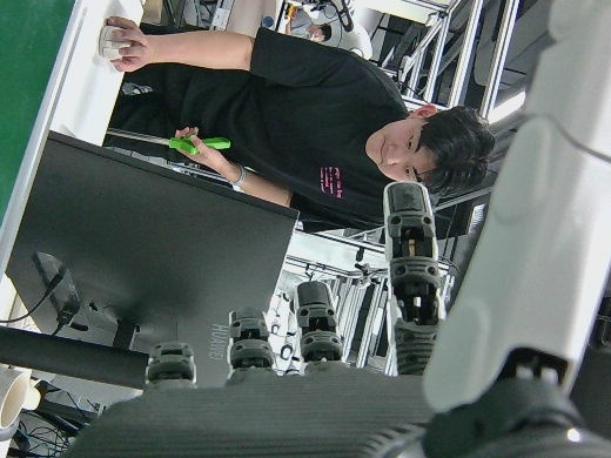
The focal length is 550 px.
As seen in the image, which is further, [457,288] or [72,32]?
[72,32]

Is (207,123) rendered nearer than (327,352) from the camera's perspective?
No

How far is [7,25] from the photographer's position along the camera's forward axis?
190 millimetres

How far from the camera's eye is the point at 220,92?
4.422 feet

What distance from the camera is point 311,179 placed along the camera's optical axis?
134.9cm

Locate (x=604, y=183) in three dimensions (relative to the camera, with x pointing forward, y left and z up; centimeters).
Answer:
(6.6, -3.5, 0.5)

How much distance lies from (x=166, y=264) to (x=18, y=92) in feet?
1.310

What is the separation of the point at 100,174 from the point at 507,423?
0.480m

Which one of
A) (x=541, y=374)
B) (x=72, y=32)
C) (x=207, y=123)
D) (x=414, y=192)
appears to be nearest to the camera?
(x=541, y=374)

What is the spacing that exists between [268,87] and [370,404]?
1297mm

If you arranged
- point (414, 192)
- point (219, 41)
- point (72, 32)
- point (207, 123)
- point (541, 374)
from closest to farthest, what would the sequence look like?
point (541, 374)
point (414, 192)
point (72, 32)
point (219, 41)
point (207, 123)

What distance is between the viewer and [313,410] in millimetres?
82

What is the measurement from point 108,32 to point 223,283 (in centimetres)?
65.1

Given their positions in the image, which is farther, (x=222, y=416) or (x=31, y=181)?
(x=31, y=181)

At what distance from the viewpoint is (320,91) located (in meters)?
1.290

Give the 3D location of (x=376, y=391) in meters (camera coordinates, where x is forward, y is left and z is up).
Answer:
(0.089, -0.012, -0.026)

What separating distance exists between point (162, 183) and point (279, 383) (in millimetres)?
417

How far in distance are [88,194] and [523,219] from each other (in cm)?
50.3

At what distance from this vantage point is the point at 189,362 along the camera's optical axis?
207mm

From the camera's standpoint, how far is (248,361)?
0.220 meters

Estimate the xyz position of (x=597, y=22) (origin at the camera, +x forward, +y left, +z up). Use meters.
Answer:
(0.068, -0.035, 0.025)

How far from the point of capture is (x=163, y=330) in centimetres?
59.7

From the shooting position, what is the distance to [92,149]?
0.471m
